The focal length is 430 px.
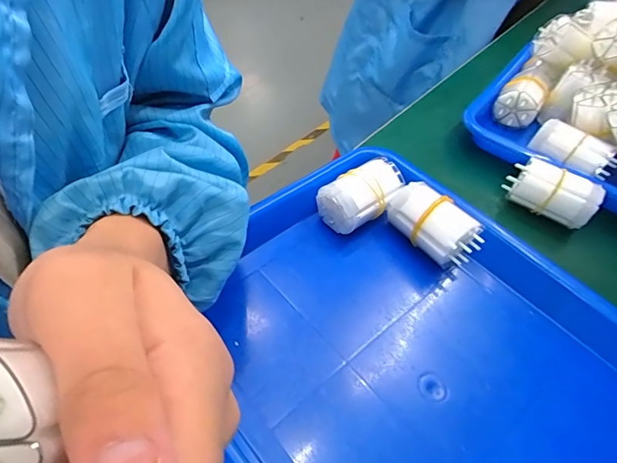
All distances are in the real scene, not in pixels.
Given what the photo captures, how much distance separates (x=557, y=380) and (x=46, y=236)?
0.307 m

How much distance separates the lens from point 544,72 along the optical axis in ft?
1.501

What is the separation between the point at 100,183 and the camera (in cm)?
18.1

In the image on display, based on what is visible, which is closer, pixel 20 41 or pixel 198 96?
pixel 20 41

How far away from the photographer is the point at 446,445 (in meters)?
0.247

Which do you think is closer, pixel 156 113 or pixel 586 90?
pixel 156 113

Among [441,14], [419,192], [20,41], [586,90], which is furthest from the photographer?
[441,14]

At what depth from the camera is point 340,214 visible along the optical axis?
0.314m

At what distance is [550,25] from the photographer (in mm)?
426

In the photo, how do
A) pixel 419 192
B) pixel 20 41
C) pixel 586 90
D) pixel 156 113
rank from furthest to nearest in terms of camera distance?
pixel 586 90 → pixel 419 192 → pixel 156 113 → pixel 20 41

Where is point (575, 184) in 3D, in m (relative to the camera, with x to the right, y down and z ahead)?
(0.207, -0.037, 0.354)

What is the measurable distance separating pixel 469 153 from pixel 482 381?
23.1cm

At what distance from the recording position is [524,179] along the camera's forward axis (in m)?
0.366

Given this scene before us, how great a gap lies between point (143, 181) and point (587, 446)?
0.291m

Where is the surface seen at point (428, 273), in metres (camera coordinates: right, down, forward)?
(0.087, 0.031, 0.323)

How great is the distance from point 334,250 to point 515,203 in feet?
0.559

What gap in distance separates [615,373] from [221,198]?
0.276 m

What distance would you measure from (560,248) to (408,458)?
23.3cm

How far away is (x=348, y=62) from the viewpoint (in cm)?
87.8

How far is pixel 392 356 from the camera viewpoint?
276mm

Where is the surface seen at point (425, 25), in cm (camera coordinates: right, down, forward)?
(19.4, -34.5, 73.5)

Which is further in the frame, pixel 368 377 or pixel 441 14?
pixel 441 14

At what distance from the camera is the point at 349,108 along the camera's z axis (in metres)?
0.930
